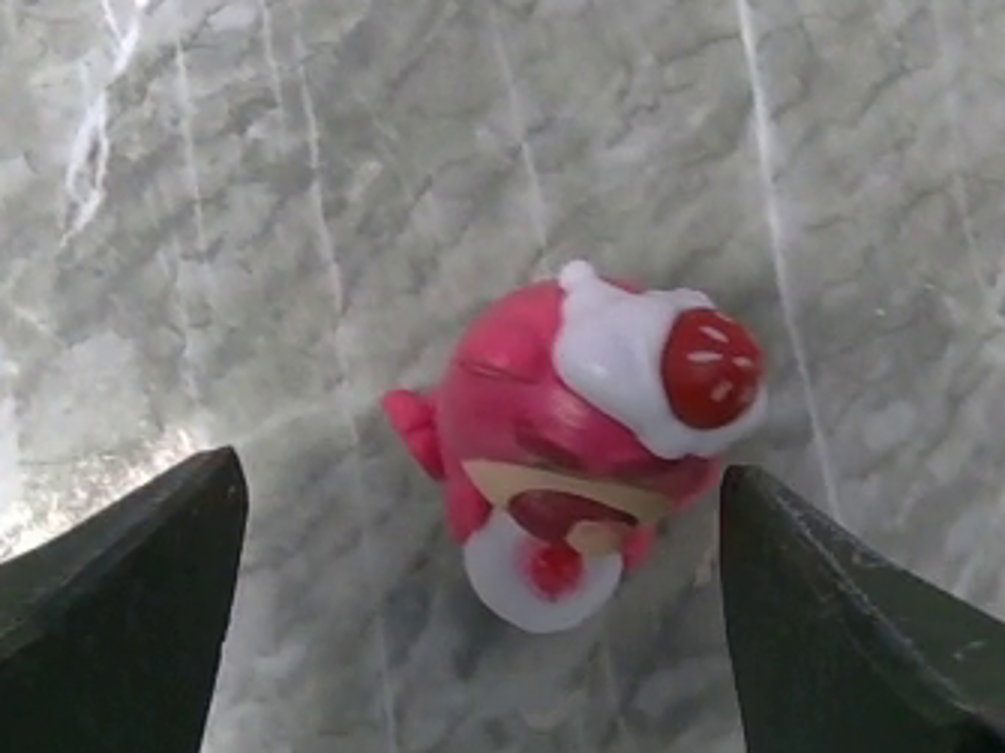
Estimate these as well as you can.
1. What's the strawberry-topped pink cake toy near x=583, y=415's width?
roughly 34 millimetres
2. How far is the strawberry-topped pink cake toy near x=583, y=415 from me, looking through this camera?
roughly 133 millimetres
